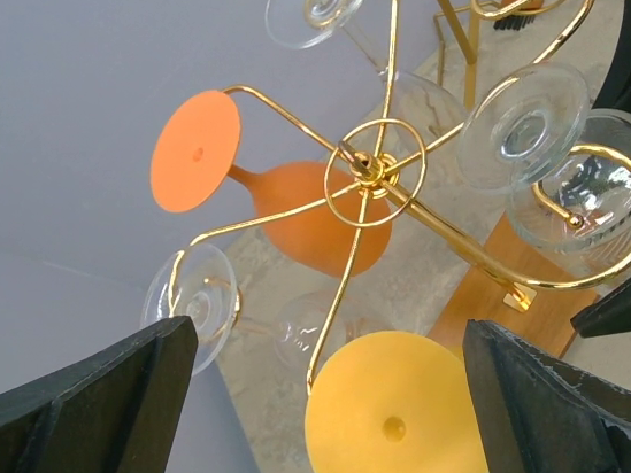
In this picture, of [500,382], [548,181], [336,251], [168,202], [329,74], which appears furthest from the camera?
[329,74]

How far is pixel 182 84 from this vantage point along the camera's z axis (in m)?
0.551

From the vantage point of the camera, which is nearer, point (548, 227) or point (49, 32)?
point (548, 227)

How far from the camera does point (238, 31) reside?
0.535 meters

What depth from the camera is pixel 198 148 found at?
0.977ft

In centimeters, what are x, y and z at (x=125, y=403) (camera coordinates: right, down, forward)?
(-3.9, 3.4, 10.4)

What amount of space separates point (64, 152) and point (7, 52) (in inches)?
4.50

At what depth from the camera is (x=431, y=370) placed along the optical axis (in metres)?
0.189

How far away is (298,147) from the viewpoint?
67.9cm

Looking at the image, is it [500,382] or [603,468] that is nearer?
[603,468]

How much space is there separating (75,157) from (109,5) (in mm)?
171

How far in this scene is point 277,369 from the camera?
0.634 m

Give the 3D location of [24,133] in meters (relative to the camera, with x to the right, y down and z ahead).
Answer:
(-0.290, -0.103, 0.518)

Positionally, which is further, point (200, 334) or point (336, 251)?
point (336, 251)

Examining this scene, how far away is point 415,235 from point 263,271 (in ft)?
0.748

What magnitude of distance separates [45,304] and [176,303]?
0.400 metres

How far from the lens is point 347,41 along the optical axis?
59.6 centimetres

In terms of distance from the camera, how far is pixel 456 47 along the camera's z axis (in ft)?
2.068

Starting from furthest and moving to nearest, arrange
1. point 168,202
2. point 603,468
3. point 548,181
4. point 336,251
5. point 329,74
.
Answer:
point 329,74
point 336,251
point 168,202
point 548,181
point 603,468

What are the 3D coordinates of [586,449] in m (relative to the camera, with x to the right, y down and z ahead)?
(0.040, 0.032, 0.070)

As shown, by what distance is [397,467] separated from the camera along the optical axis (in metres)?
0.186

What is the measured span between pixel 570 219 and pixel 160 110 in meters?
0.483

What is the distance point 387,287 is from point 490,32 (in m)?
0.344
